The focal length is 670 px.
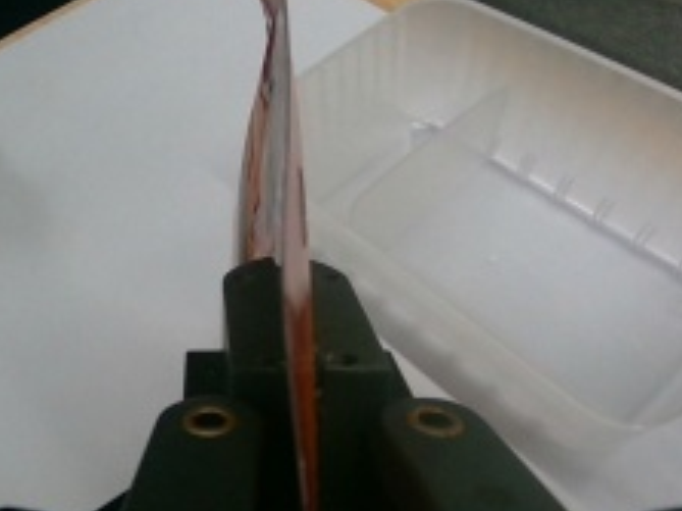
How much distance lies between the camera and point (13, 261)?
1.304 feet

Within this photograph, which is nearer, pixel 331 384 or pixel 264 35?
pixel 331 384

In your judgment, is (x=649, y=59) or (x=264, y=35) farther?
(x=649, y=59)

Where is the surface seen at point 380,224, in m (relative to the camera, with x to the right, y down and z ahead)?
(0.020, -0.017, 0.386)

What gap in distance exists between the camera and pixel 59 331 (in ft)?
1.214

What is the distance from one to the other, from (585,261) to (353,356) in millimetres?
347

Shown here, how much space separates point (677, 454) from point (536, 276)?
0.365 feet

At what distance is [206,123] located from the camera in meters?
0.470

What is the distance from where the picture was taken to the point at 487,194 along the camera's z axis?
1.414ft

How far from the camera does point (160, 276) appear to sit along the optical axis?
1.293 ft

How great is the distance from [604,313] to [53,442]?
305 mm

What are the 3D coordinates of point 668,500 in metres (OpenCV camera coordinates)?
(0.145, 0.111, 0.326)

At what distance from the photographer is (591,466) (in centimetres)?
33.4

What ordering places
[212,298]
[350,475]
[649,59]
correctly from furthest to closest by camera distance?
[649,59] → [212,298] → [350,475]

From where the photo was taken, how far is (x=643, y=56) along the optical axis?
1526 millimetres

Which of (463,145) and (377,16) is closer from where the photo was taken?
(463,145)

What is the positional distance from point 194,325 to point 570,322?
0.675ft

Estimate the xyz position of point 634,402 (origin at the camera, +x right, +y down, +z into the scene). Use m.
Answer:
(0.143, 0.074, 0.359)

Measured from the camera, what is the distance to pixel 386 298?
0.378 m

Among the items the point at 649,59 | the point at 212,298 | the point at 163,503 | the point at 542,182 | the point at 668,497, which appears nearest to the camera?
the point at 163,503

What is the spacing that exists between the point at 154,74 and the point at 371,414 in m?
0.471

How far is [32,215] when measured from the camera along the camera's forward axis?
41.9cm

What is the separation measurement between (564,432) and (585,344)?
6.2 centimetres
